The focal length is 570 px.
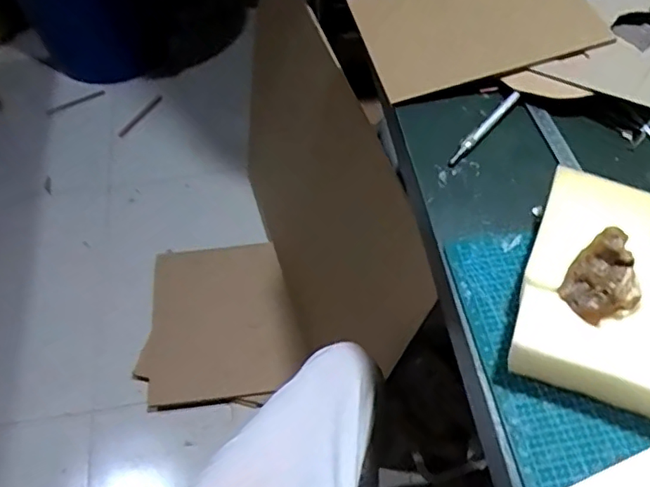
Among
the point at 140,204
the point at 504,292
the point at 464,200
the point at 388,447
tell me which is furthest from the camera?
the point at 140,204

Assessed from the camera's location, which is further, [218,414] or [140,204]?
[140,204]

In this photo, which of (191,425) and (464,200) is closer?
(464,200)

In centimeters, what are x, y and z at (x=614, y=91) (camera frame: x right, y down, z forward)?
(26.0, -13.7, 50.7)

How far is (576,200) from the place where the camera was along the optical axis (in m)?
0.413

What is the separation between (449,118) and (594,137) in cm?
13.0

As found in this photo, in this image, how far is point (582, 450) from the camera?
0.355 meters

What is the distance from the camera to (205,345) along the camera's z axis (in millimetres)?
1126

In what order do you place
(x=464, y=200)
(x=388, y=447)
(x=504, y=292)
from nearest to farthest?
1. (x=504, y=292)
2. (x=464, y=200)
3. (x=388, y=447)

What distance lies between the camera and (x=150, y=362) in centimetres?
112.3

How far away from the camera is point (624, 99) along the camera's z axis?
50.7cm

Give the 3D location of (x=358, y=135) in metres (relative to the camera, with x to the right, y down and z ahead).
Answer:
(0.067, -0.217, 1.129)

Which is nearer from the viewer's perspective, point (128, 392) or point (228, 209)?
point (128, 392)

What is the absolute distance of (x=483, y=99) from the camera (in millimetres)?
531

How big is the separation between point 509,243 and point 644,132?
0.183m

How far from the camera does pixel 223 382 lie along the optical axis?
1.107m

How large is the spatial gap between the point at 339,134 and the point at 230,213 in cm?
59.6

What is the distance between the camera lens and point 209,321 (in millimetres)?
1137

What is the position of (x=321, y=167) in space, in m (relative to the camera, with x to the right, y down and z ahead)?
(-0.007, -0.158, 1.172)

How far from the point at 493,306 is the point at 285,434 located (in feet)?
0.874

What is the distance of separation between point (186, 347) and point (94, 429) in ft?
0.740

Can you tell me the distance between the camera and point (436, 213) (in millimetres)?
463
